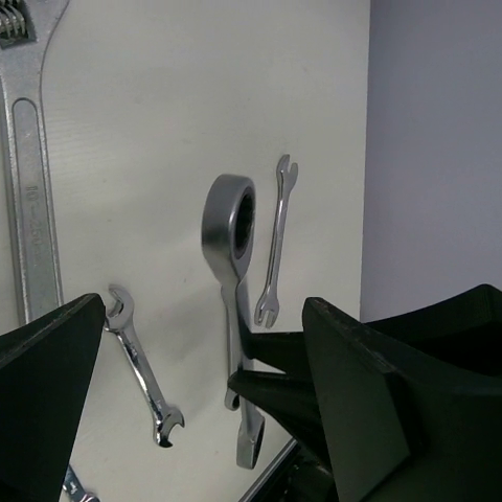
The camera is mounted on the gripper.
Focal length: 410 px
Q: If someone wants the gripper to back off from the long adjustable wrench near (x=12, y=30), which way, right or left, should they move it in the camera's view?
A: right
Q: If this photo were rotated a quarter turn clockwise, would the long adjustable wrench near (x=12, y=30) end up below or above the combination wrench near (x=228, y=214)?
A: above
